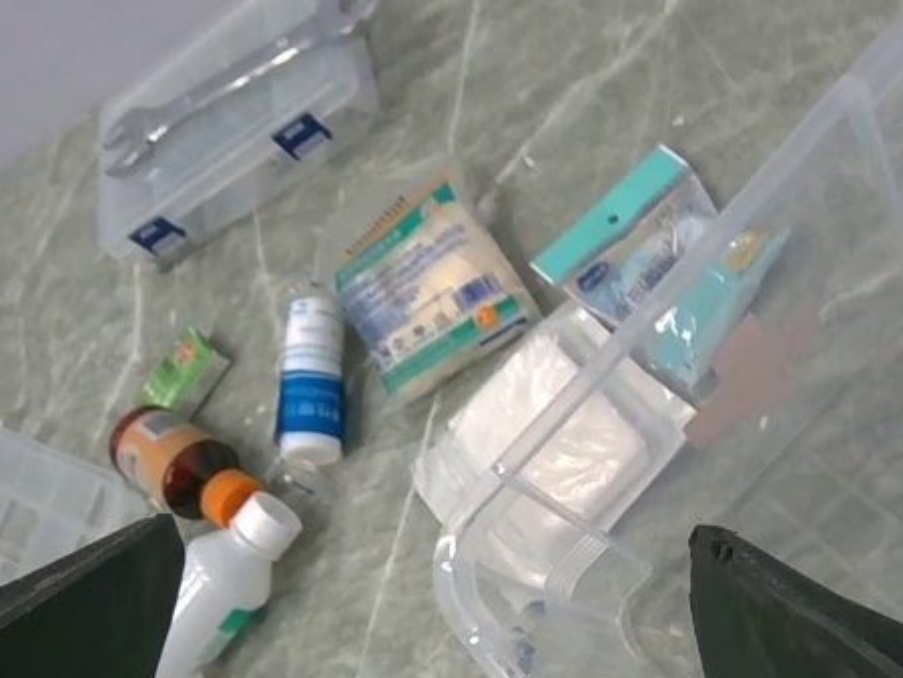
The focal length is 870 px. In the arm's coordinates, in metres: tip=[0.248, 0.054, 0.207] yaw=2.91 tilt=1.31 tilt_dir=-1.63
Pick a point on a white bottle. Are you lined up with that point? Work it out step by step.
White bottle: pixel (229, 554)
Where the gripper would land, going straight down: (752, 664)
Offset right in the image ≈ -0.225 m
Offset up in the image ≈ 0.061 m
Image right, in the arm's axes = (cos(yaw), sin(yaw)) = (cos(2.91), sin(2.91)) = (-0.973, 0.230)
Image up, in the arm's axes = (-sin(yaw), cos(yaw)) = (-0.230, -0.973)
Move = offset right × image right + offset up × image up = -0.225 × (-0.973, 0.230) + 0.061 × (-0.230, -0.973) = (0.205, -0.111) m
Goal = tip + move = (0.248, 0.054) + (0.205, -0.111) = (0.453, -0.057) m
Distance to move = √(0.205² + (-0.111)²) = 0.233 m
Lined up (within 0.02 m)? 0.233 ≥ 0.02, so no
